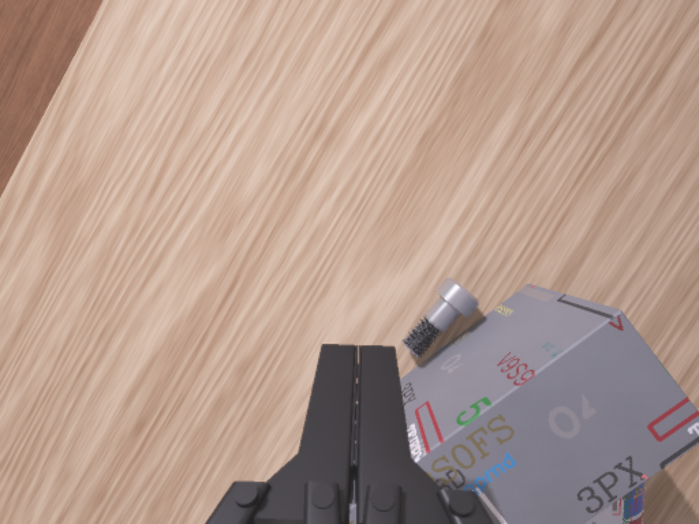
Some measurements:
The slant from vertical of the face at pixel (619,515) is 84°.
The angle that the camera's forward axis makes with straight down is 4°.
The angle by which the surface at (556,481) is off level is 0°.
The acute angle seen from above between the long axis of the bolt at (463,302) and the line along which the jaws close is 51°.
